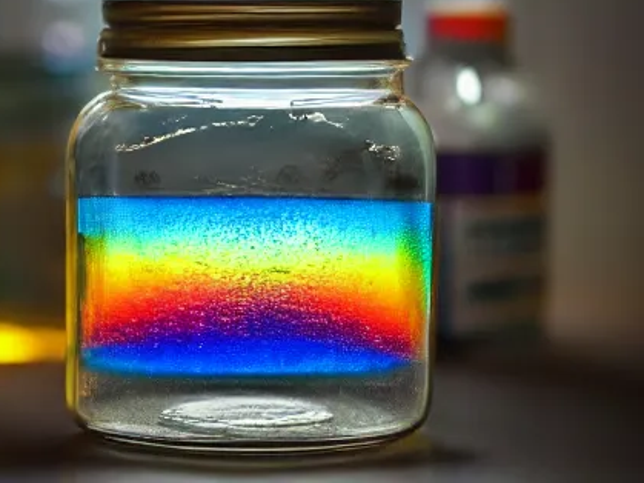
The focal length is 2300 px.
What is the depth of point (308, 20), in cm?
59.2
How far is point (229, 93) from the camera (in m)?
0.608
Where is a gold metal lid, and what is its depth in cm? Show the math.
Position in the image: (252, 28)
Opposite edges: (102, 34), (400, 28)
Apparent size = sqrt((400 - 102)^2 + (34 - 28)^2) = 298 px
Actual size ≈ 7.7 cm
Distance from the camera = focal length * actual size / apparent size = 2300 * 7.7 / 298 = 59.4 cm
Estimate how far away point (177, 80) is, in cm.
61.0
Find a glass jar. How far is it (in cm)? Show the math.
Position in the image: (249, 228)
Opposite edges: (243, 449), (258, 0)
Apparent size = sqrt((258 - 243)^2 + (449 - 0)^2) = 449 px
Actual size ≈ 11.6 cm
Distance from the camera = focal length * actual size / apparent size = 2300 * 11.6 / 449 = 59.4 cm
